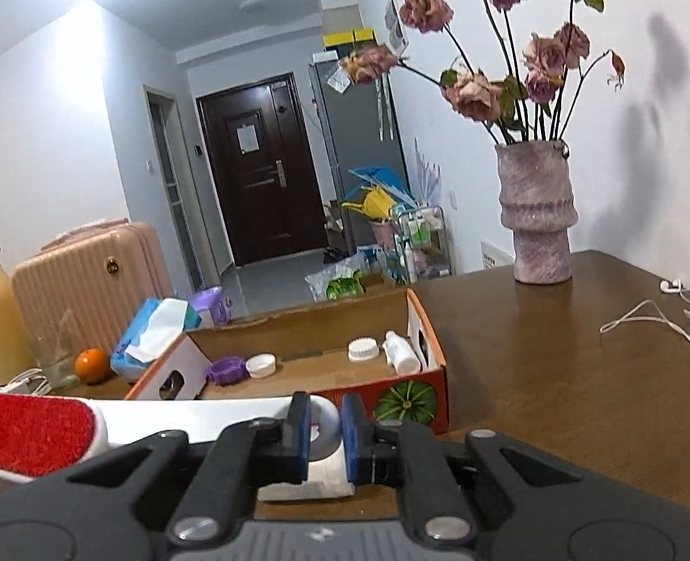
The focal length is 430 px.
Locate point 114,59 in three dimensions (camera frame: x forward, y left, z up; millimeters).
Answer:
(2658, 1768, 1757)

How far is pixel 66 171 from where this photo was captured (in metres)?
2.58

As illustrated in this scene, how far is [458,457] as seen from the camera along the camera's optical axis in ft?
0.28

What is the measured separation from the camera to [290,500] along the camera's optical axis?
31.8 centimetres

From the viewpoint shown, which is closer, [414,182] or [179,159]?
[414,182]

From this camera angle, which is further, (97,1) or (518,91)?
(97,1)

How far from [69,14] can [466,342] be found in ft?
11.62

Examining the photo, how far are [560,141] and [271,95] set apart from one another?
463.4cm

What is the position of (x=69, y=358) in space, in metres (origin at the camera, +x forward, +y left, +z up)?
(0.650, 0.498, -0.137)

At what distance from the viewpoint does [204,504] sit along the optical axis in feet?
0.20

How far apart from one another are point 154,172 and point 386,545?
3769 mm

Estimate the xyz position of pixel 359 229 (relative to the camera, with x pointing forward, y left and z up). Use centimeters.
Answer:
(336.9, -11.7, 39.9)

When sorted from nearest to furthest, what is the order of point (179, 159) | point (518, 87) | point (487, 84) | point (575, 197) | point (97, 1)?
point (487, 84)
point (518, 87)
point (575, 197)
point (97, 1)
point (179, 159)

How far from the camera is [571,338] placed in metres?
0.49

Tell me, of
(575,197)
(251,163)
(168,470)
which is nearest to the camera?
(168,470)

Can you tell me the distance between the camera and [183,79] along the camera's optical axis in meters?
4.37

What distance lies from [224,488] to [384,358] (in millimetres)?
488

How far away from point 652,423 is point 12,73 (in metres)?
3.99

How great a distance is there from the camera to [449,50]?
1.48 meters

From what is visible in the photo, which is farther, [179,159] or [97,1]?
[179,159]

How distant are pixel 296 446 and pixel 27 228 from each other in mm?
3567

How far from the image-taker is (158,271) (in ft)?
2.48

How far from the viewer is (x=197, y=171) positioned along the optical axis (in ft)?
14.41
